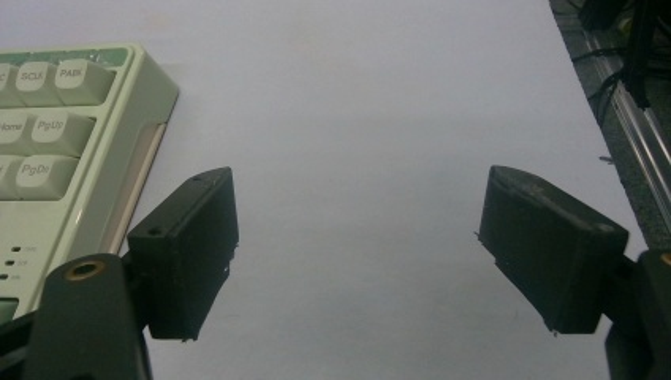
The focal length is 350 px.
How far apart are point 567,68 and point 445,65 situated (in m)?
0.06

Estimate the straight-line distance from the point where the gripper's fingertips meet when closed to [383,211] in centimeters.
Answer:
3.4

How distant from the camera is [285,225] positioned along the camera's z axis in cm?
14.7

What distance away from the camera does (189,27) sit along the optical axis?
0.733 ft

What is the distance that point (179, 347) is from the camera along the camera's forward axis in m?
0.13

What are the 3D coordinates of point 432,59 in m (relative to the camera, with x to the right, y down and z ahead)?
(0.052, -0.070, 0.184)

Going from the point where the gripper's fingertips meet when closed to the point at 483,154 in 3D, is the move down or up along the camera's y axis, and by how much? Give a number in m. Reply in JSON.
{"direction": "up", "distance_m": 0.022}

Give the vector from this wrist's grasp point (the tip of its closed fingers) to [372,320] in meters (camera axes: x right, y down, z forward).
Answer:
(0.005, 0.041, 0.012)

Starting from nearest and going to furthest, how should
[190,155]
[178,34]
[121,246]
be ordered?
[121,246], [190,155], [178,34]

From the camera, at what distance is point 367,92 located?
17.7cm

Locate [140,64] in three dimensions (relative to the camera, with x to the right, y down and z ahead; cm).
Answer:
(-9.4, -6.0, 16.4)

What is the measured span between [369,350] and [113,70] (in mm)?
166

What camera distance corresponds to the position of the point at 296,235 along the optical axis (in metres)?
0.14

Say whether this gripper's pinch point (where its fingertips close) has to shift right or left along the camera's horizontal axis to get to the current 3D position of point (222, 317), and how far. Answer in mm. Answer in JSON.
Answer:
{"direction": "left", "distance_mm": 52}

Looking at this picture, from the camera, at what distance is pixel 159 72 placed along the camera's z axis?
0.18m

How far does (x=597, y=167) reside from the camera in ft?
0.47

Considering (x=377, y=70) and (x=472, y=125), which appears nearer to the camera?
(x=472, y=125)

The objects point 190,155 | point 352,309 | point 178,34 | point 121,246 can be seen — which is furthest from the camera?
point 178,34

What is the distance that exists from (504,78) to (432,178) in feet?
0.23

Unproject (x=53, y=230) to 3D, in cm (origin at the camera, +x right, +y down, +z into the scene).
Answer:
(-10.5, 1.5, 12.7)

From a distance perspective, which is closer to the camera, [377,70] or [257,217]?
[257,217]

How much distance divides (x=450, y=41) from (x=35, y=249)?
21.1 cm

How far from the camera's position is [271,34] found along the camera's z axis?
21.0 centimetres

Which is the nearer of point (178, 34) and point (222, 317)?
point (222, 317)

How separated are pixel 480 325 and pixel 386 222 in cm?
5.0

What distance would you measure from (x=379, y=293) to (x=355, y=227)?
2.8 centimetres

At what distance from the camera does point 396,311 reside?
0.12m
